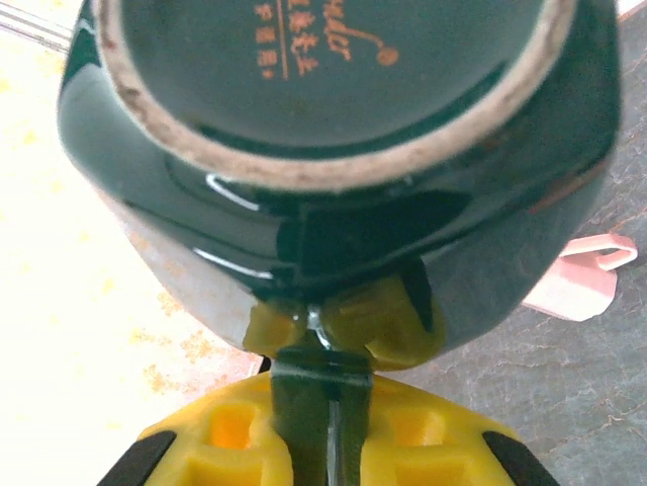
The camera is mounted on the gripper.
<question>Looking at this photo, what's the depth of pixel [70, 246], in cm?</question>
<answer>65.5 centimetres.</answer>
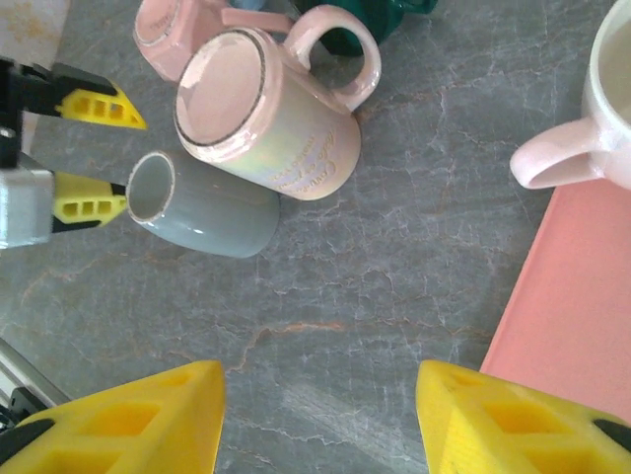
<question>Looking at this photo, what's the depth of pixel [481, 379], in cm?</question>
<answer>7.9 centimetres.</answer>
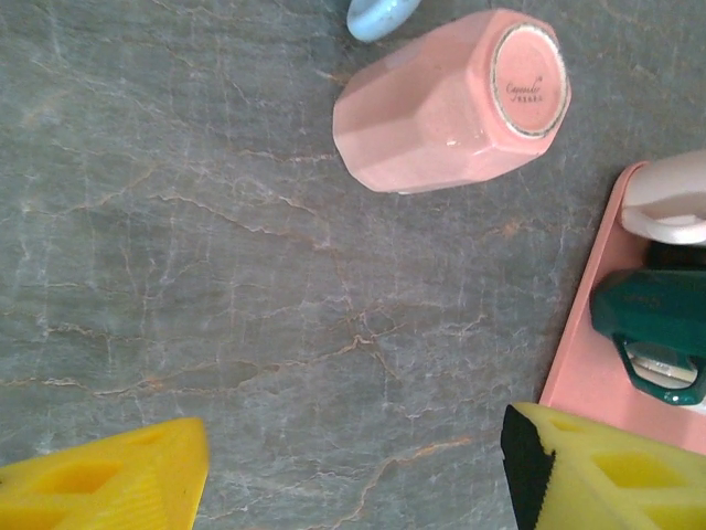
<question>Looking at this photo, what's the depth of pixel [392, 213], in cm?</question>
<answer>28.9 centimetres.</answer>
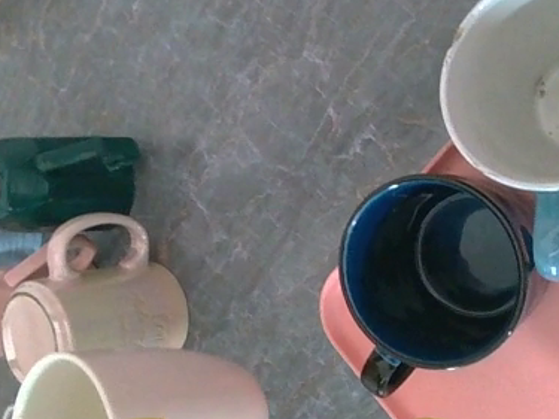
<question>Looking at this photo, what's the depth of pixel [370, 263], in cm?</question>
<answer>29.5 centimetres.</answer>
